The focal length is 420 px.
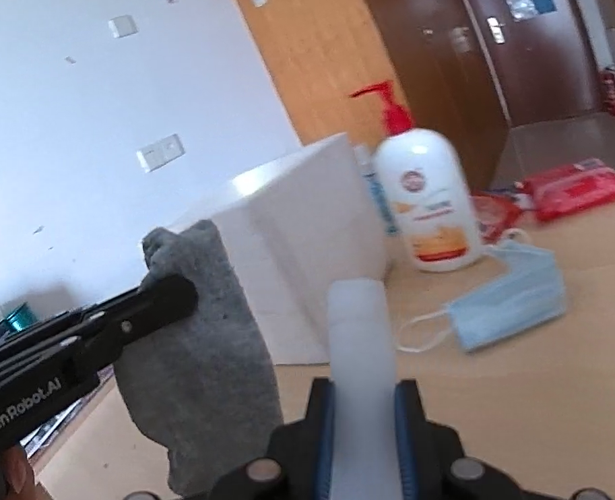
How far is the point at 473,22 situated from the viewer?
327.7 cm

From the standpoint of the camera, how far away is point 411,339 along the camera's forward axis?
33.4 cm

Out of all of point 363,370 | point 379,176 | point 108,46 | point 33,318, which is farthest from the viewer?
point 108,46

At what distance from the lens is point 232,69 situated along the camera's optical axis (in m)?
1.691

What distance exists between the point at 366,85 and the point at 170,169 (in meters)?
0.888

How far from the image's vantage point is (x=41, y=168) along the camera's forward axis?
3.425 feet

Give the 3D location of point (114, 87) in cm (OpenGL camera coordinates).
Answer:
(-68.6, 57.1, -125.2)

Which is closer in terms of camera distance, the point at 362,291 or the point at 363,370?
the point at 363,370

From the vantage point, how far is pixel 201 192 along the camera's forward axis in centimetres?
151.3

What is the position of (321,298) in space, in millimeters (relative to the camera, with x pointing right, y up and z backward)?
(12, -41, -346)

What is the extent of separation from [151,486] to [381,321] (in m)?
0.300

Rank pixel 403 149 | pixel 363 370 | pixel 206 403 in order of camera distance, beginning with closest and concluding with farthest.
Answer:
pixel 363 370 → pixel 206 403 → pixel 403 149

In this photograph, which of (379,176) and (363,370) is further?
(379,176)

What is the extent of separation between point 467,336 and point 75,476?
0.447 metres

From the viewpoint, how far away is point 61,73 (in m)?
1.095

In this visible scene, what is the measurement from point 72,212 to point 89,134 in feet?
0.869

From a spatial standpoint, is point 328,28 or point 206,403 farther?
point 328,28

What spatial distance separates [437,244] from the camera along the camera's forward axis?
1.288 feet

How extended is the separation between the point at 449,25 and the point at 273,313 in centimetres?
290.2

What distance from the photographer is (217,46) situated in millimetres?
1636

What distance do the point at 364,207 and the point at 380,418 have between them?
335mm

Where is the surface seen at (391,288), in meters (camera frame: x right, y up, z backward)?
(0.088, -0.040, -0.428)

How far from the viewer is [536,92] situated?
130.62 inches
